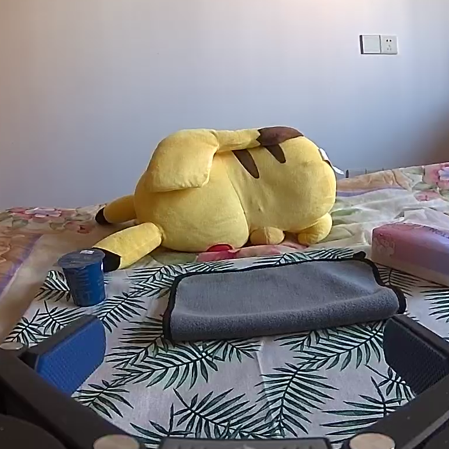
Reading the objects left to right like words in a sentence, does the yellow plush toy come after or before the blue cup? -> After
Would pushing the tissue pack away from the yellow plush toy send it rightward in this image? -> Yes
Which direction should the tissue pack be nudged, right or left, to bring it sideways toward the blue cup in the picture? -> Left
If paint floods the photo upward from the bottom, does the blue cup stay clear of it longer than the yellow plush toy? -> No
